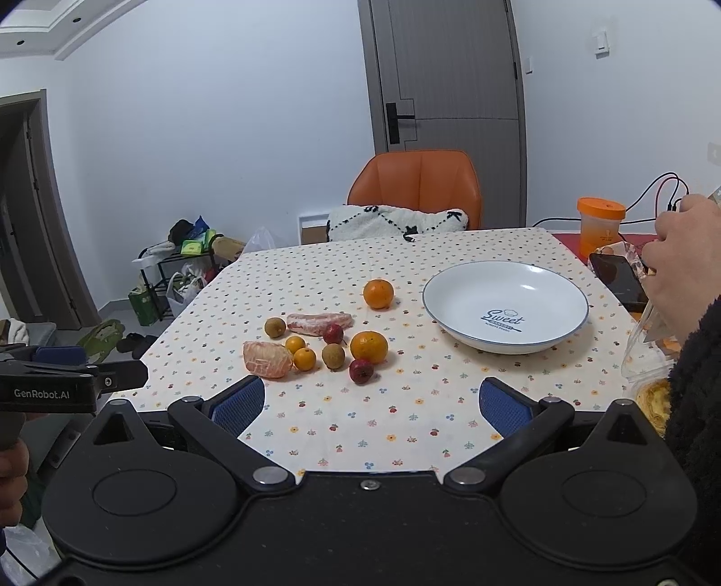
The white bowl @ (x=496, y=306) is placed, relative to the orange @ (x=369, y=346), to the right in this shot.
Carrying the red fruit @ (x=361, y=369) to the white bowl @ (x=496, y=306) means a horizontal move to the right in the frame.
